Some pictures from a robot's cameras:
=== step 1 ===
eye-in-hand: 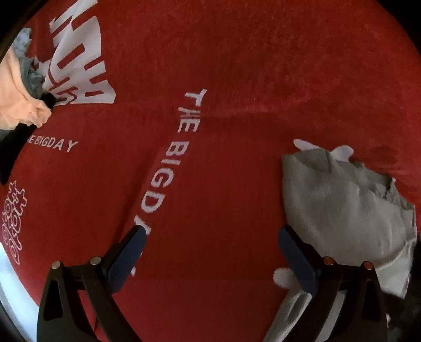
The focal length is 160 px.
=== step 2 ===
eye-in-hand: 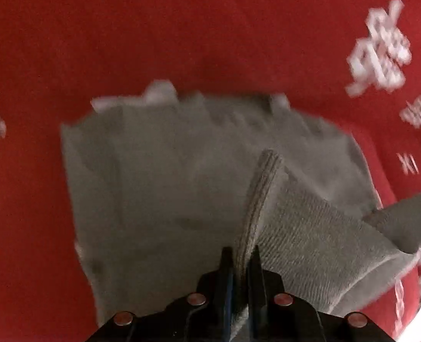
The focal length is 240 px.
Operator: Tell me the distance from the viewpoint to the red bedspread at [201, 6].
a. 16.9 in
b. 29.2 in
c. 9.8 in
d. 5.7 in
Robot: c.
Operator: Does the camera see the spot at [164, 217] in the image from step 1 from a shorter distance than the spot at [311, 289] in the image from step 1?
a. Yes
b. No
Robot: b.
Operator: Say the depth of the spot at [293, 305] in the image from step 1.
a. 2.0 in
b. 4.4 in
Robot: b.
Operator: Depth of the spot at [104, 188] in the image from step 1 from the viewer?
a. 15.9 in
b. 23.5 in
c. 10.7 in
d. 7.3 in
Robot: d.
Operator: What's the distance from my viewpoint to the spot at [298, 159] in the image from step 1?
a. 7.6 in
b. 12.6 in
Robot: a.
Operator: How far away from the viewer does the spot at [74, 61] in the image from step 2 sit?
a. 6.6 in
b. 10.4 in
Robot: b.
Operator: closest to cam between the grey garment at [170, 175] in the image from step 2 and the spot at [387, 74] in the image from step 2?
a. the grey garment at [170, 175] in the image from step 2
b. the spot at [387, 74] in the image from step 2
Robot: a.
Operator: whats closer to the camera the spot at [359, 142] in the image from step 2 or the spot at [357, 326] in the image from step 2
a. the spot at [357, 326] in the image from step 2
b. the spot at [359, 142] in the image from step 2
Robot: a.
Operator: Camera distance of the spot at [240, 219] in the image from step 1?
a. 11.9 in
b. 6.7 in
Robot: b.
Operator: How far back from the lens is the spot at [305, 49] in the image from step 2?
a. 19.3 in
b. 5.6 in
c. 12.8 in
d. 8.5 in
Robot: c.
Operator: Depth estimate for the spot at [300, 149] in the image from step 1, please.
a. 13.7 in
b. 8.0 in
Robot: b.
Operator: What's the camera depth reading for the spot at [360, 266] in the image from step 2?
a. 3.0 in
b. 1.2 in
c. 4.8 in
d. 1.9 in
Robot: c.
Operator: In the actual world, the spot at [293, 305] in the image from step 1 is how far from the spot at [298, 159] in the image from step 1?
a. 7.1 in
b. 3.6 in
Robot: a.
